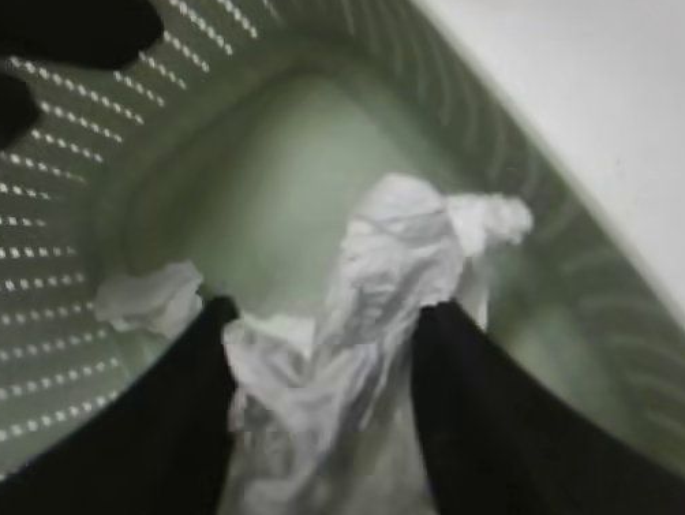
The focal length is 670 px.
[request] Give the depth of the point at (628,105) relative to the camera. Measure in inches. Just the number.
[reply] 9.6
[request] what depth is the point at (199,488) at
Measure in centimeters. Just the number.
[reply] 9.4
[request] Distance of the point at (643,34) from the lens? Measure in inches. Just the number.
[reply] 9.9
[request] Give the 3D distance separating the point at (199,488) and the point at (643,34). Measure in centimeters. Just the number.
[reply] 23.5
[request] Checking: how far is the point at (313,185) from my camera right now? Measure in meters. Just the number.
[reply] 0.260
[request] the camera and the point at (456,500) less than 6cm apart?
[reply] no
